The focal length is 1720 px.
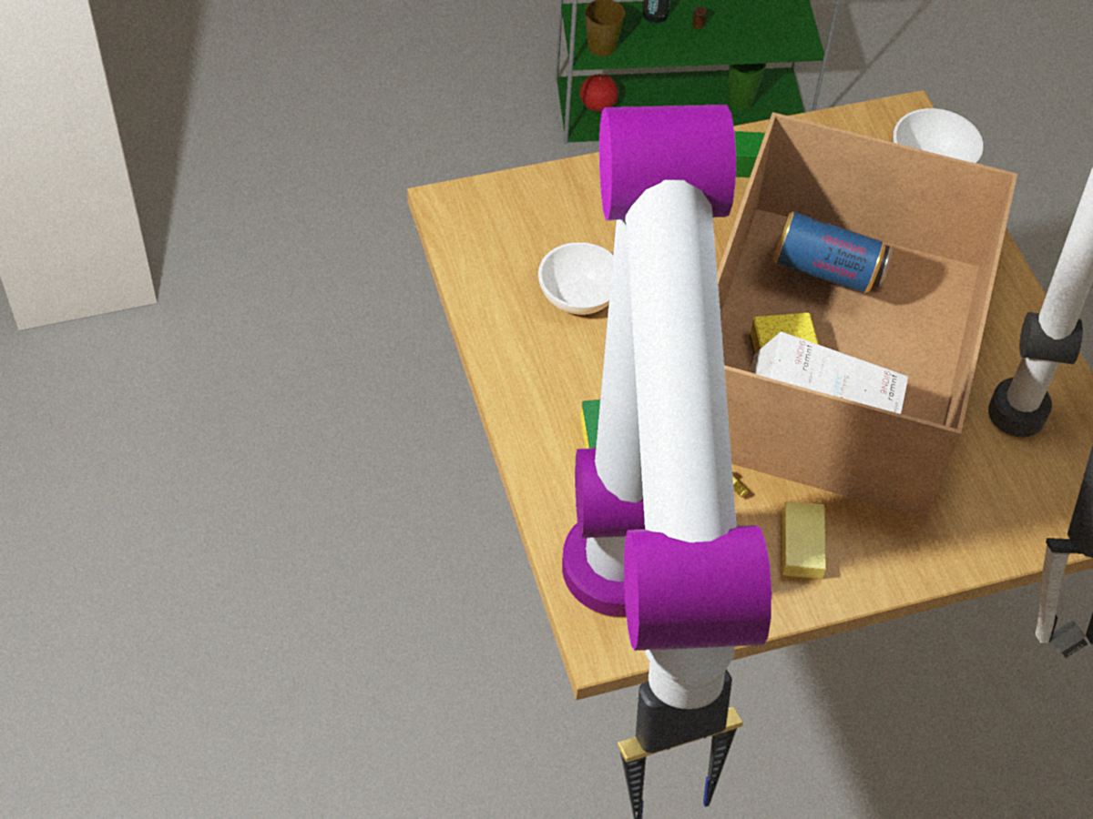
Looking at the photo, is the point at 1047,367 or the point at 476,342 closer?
the point at 1047,367

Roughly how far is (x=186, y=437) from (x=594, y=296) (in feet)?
4.090

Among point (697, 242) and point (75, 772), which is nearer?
point (697, 242)

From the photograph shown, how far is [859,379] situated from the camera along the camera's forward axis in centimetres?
193.1

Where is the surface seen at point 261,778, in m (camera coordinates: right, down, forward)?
(-0.455, 0.591, 2.751)

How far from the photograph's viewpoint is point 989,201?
208.9 centimetres

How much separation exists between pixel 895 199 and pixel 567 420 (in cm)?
50.5

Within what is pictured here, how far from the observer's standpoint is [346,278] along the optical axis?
3363mm

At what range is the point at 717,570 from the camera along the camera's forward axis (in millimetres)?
1293

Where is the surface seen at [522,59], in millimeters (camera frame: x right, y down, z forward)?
(-53, -762, 3743)

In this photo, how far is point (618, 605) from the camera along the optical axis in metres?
1.847

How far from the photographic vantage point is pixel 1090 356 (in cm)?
332.1

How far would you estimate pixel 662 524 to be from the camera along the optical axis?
1.322 m

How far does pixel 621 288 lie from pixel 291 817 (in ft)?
4.896

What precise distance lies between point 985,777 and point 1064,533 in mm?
971

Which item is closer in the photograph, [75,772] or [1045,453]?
[1045,453]

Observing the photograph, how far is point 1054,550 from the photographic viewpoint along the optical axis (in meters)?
1.610

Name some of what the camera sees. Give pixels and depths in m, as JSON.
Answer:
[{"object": "can", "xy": [829, 252], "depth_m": 2.055}, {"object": "bowl", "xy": [577, 278], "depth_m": 2.143}]
